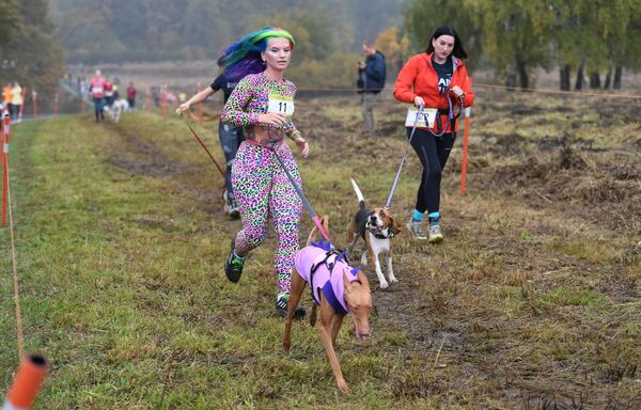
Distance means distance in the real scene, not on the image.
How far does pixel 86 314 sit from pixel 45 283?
3.36 feet

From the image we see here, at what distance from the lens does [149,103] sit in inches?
2094

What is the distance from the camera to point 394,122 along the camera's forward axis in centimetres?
2031

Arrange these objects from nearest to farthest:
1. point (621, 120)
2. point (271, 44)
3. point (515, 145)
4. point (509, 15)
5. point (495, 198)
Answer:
point (271, 44) < point (495, 198) < point (515, 145) < point (621, 120) < point (509, 15)

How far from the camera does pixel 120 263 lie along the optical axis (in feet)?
21.6

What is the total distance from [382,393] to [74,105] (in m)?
63.8

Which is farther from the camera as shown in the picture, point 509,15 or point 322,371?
point 509,15

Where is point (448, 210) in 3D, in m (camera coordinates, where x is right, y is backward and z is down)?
(1.64, -8.86, 0.08)

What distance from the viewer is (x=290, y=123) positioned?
520 centimetres

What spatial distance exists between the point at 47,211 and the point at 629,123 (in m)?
12.4

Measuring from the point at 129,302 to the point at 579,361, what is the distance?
3.35 m

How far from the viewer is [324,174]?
12.0m

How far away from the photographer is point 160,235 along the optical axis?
7879mm

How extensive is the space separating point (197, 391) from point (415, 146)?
413 cm

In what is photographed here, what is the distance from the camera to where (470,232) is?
768cm

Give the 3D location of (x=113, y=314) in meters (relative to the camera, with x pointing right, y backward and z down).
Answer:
(-1.55, -5.18, 0.82)

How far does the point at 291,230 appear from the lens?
5129 millimetres

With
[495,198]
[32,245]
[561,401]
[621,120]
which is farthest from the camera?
[621,120]

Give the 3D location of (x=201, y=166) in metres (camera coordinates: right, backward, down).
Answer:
(-2.34, -13.59, -0.77)

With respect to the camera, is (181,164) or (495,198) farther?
(181,164)

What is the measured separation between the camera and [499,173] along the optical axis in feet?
35.5

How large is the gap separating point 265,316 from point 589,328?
2321 mm

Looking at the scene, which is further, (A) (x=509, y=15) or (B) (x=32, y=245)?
(A) (x=509, y=15)
